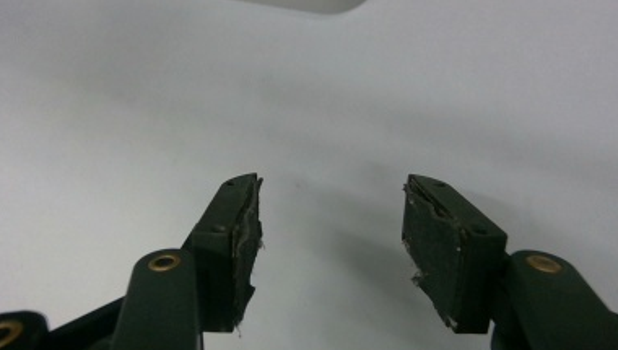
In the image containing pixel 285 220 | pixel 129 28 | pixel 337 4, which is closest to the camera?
pixel 285 220

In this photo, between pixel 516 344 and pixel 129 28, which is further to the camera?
pixel 129 28

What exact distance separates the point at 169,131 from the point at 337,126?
0.266ft

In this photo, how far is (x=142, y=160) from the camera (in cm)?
16.8

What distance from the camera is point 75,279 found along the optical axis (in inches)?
6.05

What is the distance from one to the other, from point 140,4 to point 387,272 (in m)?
0.197

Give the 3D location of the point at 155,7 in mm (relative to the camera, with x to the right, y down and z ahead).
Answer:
(-87, -95, 199)

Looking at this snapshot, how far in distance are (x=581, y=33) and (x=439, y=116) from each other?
0.229 ft

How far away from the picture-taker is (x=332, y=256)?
0.139m

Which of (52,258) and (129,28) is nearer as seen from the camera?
(52,258)

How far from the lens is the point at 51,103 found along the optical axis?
0.189 metres

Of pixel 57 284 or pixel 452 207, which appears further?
pixel 57 284

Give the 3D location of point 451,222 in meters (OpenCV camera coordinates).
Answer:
(0.030, 0.010, 0.076)

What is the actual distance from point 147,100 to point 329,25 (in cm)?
9.9

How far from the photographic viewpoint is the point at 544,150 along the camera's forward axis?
0.455 feet

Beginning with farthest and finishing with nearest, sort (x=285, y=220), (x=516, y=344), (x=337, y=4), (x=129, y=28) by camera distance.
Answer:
(x=129, y=28), (x=337, y=4), (x=285, y=220), (x=516, y=344)

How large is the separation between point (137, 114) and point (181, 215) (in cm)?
6.1

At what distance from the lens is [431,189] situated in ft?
0.297

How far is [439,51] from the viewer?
0.160 metres

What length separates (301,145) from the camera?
156 millimetres

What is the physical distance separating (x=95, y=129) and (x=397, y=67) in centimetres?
15.3

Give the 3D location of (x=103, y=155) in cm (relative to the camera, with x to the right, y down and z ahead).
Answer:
(-10.2, -1.0, 17.2)

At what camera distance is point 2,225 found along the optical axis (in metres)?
0.169
